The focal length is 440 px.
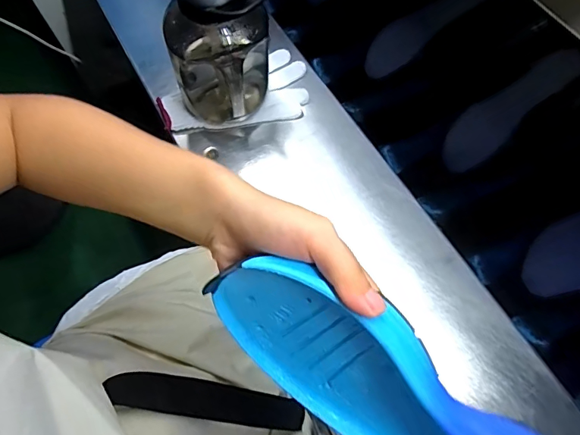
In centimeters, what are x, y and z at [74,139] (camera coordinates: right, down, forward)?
(-14.5, -5.3, 28.0)

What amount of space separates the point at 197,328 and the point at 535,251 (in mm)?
435

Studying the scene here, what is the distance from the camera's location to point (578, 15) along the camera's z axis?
1.977 feet

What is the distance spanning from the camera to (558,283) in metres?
0.577

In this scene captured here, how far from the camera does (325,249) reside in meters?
0.232

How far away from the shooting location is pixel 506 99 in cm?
65.4

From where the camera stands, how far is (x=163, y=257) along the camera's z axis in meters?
0.599

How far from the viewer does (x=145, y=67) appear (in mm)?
665

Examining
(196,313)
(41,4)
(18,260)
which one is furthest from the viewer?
(18,260)

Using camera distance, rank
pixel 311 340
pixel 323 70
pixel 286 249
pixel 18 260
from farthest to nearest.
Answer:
pixel 18 260 → pixel 323 70 → pixel 311 340 → pixel 286 249

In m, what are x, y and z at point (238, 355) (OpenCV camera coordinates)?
(-0.061, 0.157, 0.516)

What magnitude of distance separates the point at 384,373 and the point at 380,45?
23.28 inches

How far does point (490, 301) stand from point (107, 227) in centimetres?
117.3

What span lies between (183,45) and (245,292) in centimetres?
40.0

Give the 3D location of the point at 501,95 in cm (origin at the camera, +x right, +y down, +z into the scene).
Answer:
(30.6, -18.0, 66.0)

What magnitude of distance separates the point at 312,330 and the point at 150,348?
259mm

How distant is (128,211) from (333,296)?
152 mm

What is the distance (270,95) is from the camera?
63.0 centimetres

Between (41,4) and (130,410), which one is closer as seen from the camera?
(130,410)

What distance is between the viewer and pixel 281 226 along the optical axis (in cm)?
23.5

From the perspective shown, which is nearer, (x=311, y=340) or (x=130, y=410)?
(x=311, y=340)

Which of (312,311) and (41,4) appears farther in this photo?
(41,4)

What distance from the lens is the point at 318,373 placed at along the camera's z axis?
11.49 inches
